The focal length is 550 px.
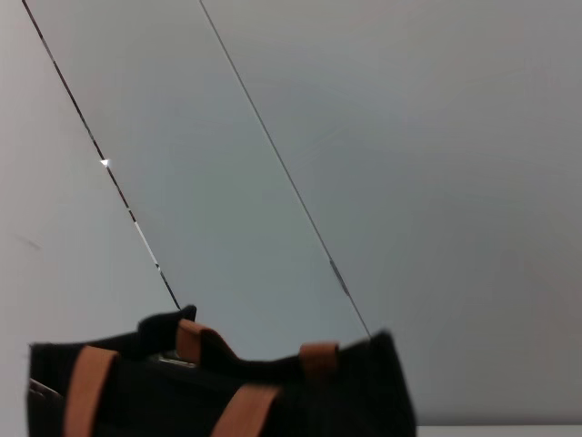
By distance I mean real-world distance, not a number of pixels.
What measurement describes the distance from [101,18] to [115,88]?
0.09m

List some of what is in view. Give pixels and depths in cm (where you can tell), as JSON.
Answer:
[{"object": "pale panelled wall", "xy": [364, 164], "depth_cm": 55.6}, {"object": "bag", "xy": [346, 401]}, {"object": "pale glint", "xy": [173, 360]}]

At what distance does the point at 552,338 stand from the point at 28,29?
0.86 m

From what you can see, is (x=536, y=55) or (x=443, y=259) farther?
(x=443, y=259)

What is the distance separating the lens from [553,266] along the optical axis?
1.530 feet

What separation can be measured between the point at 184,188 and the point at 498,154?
0.44m

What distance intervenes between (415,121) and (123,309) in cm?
54.0

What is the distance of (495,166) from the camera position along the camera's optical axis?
472 mm

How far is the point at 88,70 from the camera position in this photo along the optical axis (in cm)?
82.6

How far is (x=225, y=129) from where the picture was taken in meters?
0.67

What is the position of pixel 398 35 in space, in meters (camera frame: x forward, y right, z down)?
(0.493, 0.091, -0.164)

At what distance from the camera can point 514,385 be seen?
52.7cm

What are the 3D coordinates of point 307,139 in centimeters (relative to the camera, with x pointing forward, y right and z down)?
(59.4, 1.2, -8.7)

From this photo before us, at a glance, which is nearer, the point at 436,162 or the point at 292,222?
the point at 436,162

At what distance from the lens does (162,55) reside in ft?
2.31

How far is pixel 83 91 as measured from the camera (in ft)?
2.81

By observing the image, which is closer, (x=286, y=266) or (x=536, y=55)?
(x=536, y=55)

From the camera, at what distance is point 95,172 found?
874 millimetres
